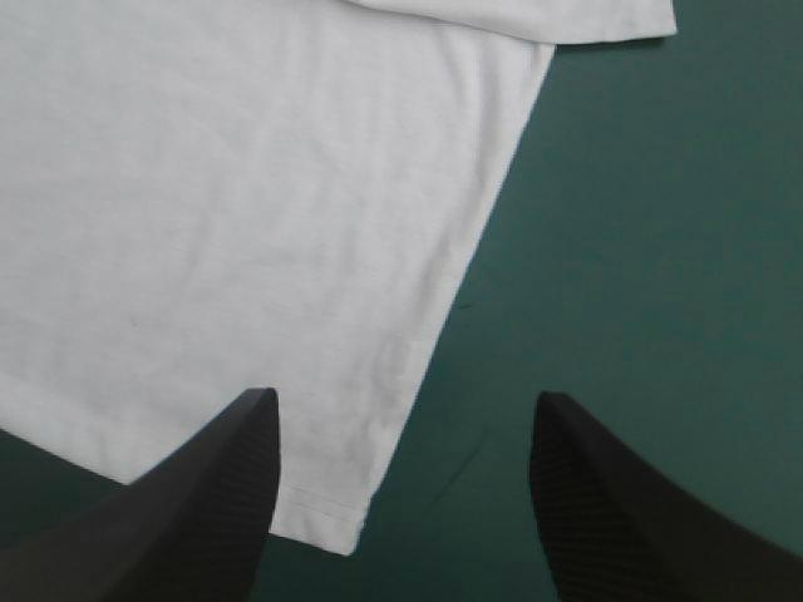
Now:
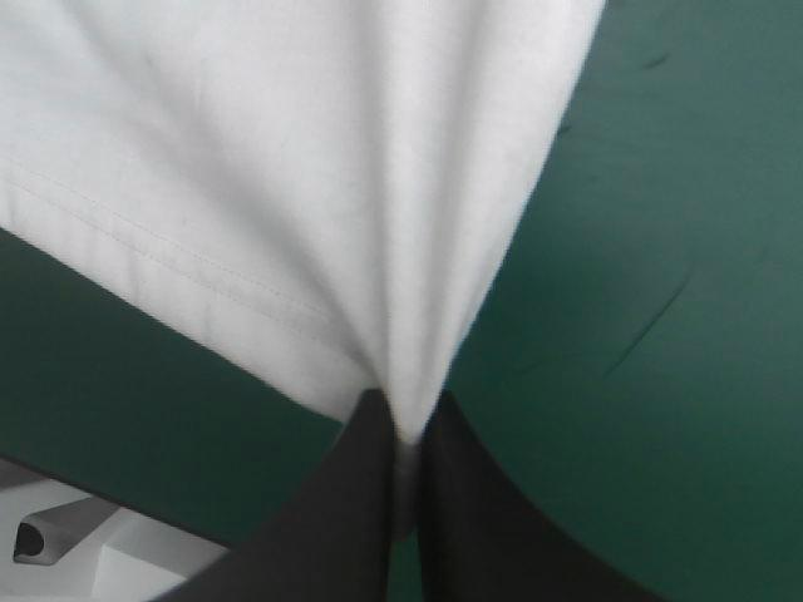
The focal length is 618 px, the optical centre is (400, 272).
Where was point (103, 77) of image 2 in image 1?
[115, 287]
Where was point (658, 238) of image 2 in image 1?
[467, 417]
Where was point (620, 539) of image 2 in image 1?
out of view
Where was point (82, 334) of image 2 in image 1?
[56, 469]
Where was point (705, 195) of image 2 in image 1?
[494, 392]
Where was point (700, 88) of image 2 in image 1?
[490, 330]
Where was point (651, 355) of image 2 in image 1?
[464, 495]
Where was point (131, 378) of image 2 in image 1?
[89, 505]
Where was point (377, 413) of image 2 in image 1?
on the gripper
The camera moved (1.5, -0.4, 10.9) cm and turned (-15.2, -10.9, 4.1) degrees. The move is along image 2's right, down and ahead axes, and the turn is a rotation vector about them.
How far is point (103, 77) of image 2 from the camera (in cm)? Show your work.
In image 1: (115, 287)
Lens distortion: small
Corrected for the turn = (115, 287) rotated by (15.2, 10.9, -4.1) degrees = (239, 140)
Parallax in x = 239 − 103 = 136 px
Pixels from centre = 239 − 400 = -161 px
Depth = (focal length × move right − pixels from centre × move ahead) ÷ parallax = (618 × 1.5 − (-161) × 10.9) ÷ 136 = (927 − (-1754.9)) ÷ 136 = 2681.9 ÷ 136 = 19.7 cm
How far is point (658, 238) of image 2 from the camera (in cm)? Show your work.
In image 1: (467, 417)
Lens distortion: small
Corrected for the turn = (467, 417) rotated by (15.2, 10.9, -4.1) degrees = (592, 243)
Parallax in x = 592 − 658 = -66 px
Pixels from centre = 592 − 400 = 192 px
Depth = (focal length × move right − pixels from centre × move ahead) ÷ parallax = (618 × 1.5 − 192 × 10.9) ÷ (-66) = (927 − 2092.8) ÷ (-66) = -1165.8 ÷ (-66) = 17.7 cm
